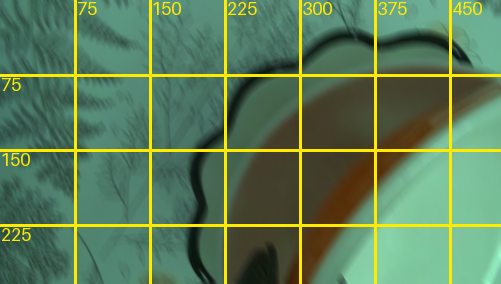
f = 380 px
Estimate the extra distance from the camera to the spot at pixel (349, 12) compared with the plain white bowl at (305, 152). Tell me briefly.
The spot at pixel (349, 12) is farther by 4.9 centimeters.
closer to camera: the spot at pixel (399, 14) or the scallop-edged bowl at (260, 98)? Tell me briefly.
Pretty sure it's the scallop-edged bowl at (260, 98).
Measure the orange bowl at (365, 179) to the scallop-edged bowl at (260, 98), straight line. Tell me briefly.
That's roughly 7.3 centimeters.
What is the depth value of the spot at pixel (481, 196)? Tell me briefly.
10.8 centimeters or so.
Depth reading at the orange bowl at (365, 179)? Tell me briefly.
Depth: 7.1 centimeters.
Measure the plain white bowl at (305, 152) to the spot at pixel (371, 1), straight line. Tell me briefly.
Close to 9.3 centimeters.
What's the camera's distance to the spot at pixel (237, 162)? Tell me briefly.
The spot at pixel (237, 162) sits about 14.0 centimeters away.
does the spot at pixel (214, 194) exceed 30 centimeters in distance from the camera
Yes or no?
no
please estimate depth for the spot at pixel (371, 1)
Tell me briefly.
About 17.6 centimeters.
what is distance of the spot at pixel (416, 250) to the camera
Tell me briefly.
Its depth is about 11.4 centimeters.
